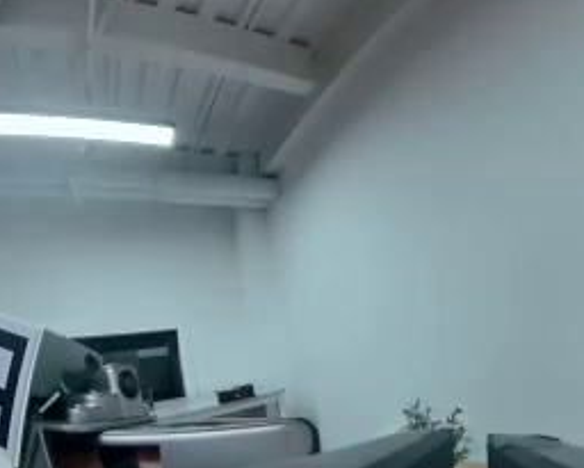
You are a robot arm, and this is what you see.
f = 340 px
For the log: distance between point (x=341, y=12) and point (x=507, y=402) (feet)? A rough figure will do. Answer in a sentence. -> Measured point to point, point (x=341, y=12) and point (x=507, y=402) are 7 feet apart.
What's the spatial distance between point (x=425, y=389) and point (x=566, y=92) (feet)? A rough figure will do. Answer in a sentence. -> The distance of point (x=425, y=389) from point (x=566, y=92) is about 4 feet.
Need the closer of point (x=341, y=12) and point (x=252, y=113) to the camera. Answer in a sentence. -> Measured from the camera, the closer of point (x=341, y=12) and point (x=252, y=113) is point (x=341, y=12).
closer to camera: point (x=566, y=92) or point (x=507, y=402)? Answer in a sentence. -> Between point (x=566, y=92) and point (x=507, y=402), the one closer to the camera is point (x=566, y=92).
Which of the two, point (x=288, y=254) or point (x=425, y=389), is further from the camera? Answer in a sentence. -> Of point (x=288, y=254) and point (x=425, y=389), the one sitting further away is point (x=288, y=254).
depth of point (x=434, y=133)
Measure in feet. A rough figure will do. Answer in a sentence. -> Relative to the camera, point (x=434, y=133) sits at a depth of 4 feet.
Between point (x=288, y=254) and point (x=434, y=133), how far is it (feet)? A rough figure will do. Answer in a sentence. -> Between point (x=434, y=133) and point (x=288, y=254), the distance is 5 feet.
